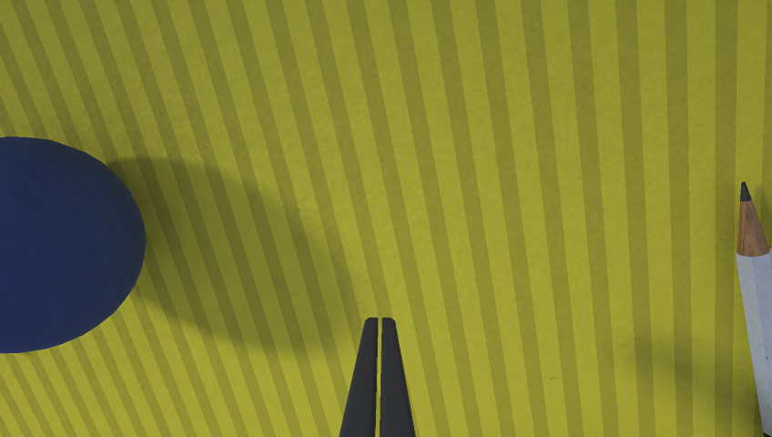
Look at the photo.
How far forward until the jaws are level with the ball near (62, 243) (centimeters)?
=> 2.4 cm
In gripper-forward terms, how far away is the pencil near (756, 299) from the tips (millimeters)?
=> 26 mm
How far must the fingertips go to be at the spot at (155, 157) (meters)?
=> 0.110 m
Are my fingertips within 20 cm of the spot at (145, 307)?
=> Yes
